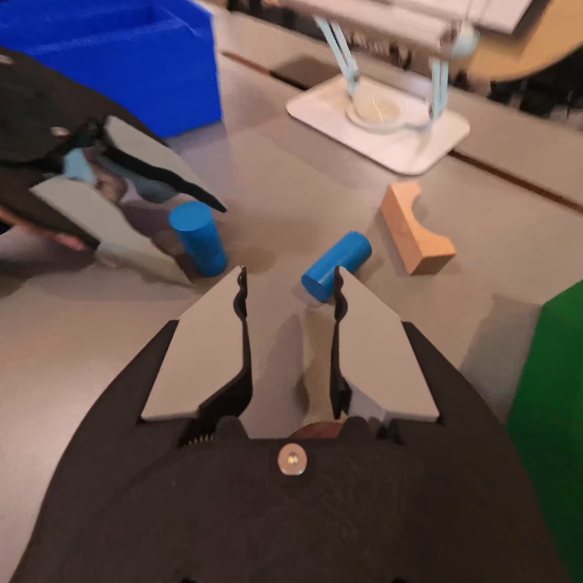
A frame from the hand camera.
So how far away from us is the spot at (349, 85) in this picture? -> It's roughly 37.0 cm from the lens.
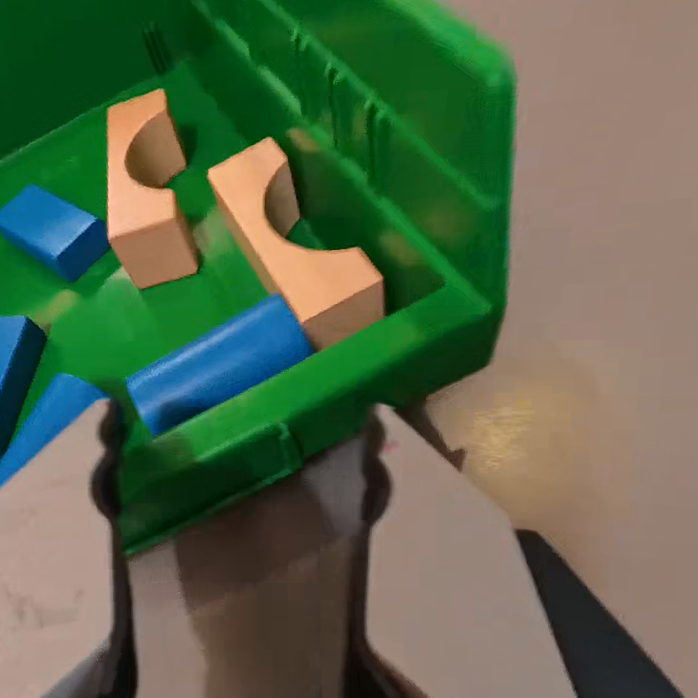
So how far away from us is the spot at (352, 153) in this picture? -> It's roughly 18.5 cm from the lens.
